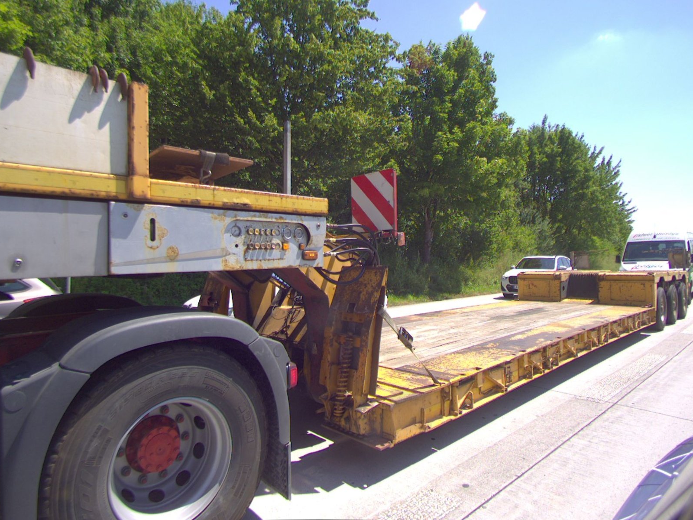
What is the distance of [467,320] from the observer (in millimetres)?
6628

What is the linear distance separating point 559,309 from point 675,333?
264 cm

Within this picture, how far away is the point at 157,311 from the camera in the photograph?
3.56 meters

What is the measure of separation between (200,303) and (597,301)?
8.53 m

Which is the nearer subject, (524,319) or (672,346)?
(524,319)

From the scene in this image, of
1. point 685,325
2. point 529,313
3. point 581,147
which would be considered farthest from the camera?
point 581,147

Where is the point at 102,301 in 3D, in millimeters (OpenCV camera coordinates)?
(-1959, 323, 3342)

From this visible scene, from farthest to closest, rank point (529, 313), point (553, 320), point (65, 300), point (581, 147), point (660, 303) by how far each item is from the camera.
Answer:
point (581, 147), point (660, 303), point (529, 313), point (553, 320), point (65, 300)

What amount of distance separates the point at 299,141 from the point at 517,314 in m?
5.68

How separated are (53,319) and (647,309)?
9513mm

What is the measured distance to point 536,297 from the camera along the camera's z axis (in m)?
10.6

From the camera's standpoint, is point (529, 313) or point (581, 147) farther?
point (581, 147)

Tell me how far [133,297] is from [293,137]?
6.25 ft

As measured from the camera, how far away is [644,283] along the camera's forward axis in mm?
9110

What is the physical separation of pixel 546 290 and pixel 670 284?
2.45 metres

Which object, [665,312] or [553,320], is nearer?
[553,320]

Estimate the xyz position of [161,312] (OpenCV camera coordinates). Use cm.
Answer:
(-165, 45, 373)

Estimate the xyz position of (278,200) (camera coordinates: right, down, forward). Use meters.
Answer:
(-0.38, -0.32, 2.35)

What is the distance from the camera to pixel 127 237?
78.3 inches

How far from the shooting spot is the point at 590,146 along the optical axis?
132 ft

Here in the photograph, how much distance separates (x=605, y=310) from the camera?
7820 millimetres

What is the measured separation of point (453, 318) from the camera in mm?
6883

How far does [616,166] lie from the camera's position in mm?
40905
